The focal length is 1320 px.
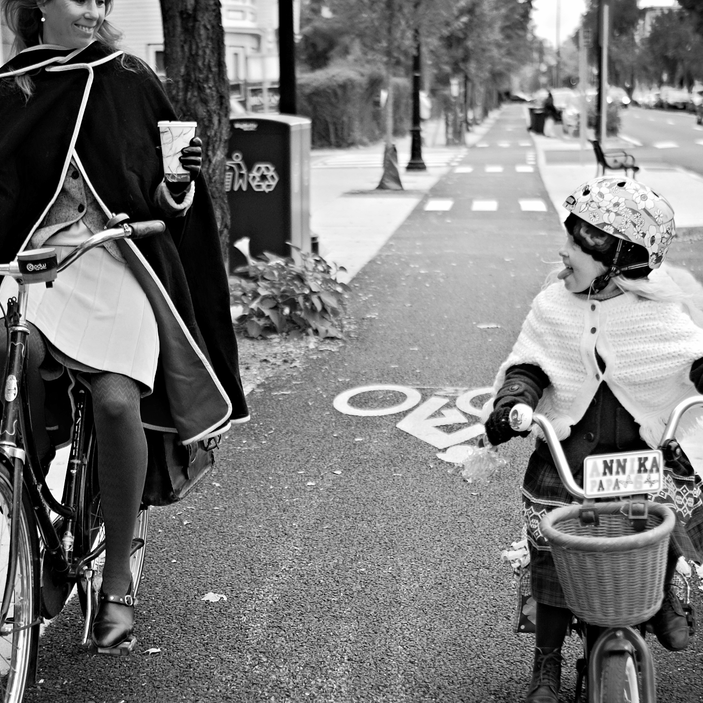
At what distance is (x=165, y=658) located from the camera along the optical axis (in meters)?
4.00

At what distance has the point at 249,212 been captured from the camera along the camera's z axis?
11868 mm

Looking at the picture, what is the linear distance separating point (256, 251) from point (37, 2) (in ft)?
26.6

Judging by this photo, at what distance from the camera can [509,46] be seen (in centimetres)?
6920

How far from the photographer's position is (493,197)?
76.1 feet

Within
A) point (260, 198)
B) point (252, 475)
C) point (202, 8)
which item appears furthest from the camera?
point (260, 198)

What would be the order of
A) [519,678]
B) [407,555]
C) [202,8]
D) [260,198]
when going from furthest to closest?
[260,198], [202,8], [407,555], [519,678]

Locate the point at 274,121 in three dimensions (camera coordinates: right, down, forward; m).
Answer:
(-0.68, -2.02, 11.67)

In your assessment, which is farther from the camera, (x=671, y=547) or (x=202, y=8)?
(x=202, y=8)

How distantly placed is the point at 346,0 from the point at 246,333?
55.0 feet

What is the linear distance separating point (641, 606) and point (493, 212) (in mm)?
17537

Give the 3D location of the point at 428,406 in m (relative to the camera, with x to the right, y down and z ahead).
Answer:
(0.43, 0.31, 7.42)

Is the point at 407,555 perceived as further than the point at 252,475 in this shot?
No

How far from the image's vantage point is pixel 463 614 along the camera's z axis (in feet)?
14.4

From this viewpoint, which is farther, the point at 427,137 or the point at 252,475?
the point at 427,137

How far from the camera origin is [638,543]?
2716 millimetres

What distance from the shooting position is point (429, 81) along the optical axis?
168 ft

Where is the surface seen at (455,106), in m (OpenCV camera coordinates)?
(3.65, -8.61, 46.90)

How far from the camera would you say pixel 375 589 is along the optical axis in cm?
460

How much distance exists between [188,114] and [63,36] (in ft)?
18.0

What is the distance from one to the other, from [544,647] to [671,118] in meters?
77.9

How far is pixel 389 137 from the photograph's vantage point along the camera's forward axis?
81.1 feet

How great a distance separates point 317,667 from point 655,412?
4.35 feet
